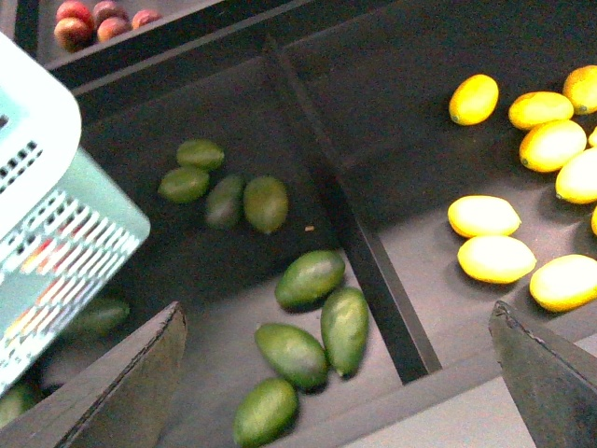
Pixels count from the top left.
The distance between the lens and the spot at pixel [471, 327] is 44 centimeters.
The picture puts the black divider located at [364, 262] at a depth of 48 centimeters.
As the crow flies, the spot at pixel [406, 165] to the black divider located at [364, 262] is 18 centimeters.
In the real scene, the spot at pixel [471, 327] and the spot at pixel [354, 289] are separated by 15 centimeters, point to point.
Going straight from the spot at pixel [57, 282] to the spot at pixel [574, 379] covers 39 centimeters.
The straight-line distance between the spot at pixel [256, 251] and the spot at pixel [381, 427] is 29 centimeters.
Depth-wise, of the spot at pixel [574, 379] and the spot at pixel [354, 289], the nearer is the spot at pixel [574, 379].
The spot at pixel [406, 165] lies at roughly 57 centimeters from the camera.
